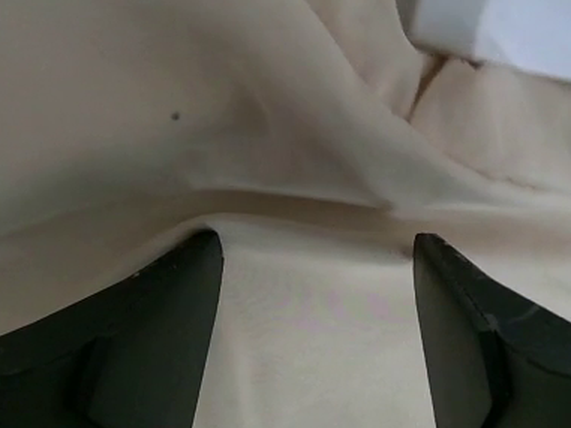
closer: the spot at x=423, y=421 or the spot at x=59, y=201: spot at x=59, y=201
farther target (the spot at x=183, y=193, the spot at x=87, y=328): spot at x=183, y=193
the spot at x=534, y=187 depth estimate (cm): 14.9
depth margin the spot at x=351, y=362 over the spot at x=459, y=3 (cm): 5.5
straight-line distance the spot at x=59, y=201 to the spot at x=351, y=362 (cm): 9.2
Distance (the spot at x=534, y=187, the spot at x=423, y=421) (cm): 9.1
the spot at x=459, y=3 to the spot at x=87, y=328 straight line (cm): 9.3
